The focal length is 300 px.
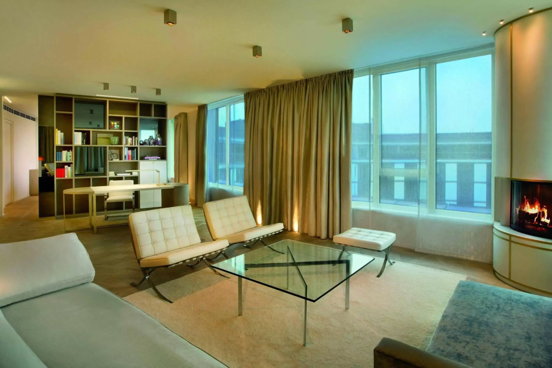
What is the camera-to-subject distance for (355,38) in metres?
3.32

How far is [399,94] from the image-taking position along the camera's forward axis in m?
4.25

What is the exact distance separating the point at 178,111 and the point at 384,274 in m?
7.17

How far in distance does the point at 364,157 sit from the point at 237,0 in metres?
2.82

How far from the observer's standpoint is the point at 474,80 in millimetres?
3682

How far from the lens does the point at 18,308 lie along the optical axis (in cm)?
167

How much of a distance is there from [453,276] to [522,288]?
1.86ft

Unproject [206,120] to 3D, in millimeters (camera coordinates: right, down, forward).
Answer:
(-1740, -1597, 7609)

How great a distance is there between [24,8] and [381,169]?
14.3 ft

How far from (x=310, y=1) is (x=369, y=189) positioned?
274cm

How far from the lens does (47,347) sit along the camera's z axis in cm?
135

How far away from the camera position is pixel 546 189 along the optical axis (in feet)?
9.32

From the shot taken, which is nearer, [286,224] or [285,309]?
[285,309]

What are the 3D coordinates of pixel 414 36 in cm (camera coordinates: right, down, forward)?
(149, -159, 328)

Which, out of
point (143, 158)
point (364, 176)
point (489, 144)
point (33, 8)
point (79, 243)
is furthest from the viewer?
point (143, 158)

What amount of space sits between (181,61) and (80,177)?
420 centimetres

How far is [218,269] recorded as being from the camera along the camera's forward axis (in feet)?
9.86

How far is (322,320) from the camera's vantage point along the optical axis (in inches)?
92.5

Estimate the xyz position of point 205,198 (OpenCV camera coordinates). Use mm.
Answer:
(-1794, 368, 7742)

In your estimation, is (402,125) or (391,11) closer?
(391,11)

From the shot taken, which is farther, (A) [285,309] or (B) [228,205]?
(B) [228,205]

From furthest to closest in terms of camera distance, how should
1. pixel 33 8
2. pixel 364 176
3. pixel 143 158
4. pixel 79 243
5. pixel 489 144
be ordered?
1. pixel 143 158
2. pixel 364 176
3. pixel 489 144
4. pixel 33 8
5. pixel 79 243

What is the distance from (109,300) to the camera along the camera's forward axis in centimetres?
181
